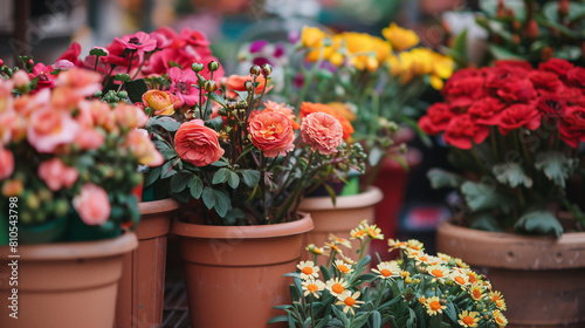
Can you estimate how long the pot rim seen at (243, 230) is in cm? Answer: 18.7 cm.
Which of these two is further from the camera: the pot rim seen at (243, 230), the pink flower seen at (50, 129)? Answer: The pot rim.
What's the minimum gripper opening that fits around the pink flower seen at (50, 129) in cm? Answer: 5.2 cm.
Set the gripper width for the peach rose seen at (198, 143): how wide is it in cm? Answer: 6.2 cm.
